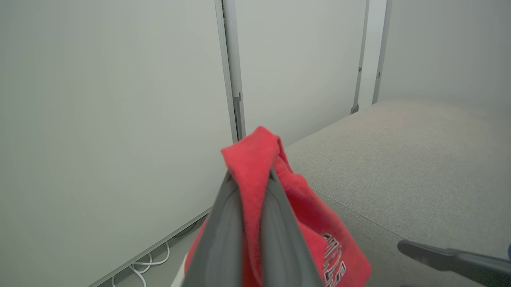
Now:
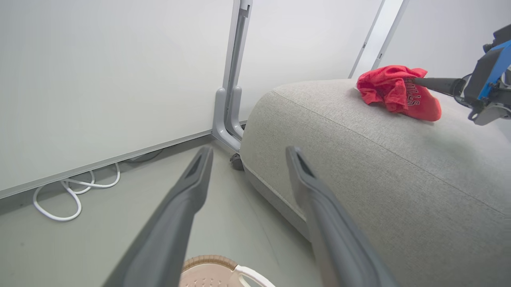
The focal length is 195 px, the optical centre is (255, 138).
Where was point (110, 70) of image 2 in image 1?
[149, 180]
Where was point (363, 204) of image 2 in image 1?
hidden
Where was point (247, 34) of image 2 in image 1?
[244, 111]
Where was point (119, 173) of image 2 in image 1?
[169, 248]
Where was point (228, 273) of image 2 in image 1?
out of view
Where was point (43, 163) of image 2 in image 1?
[116, 257]
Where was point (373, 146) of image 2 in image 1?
[348, 211]
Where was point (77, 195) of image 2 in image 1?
[141, 274]
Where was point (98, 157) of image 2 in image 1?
[152, 241]
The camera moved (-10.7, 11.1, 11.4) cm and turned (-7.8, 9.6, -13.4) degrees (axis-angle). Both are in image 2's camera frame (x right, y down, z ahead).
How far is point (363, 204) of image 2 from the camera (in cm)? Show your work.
In image 1: hidden, so can't triangulate
Depth: about 32.0 cm
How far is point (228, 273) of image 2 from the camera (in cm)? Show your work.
In image 1: out of view, so can't triangulate
Depth: about 28.8 cm
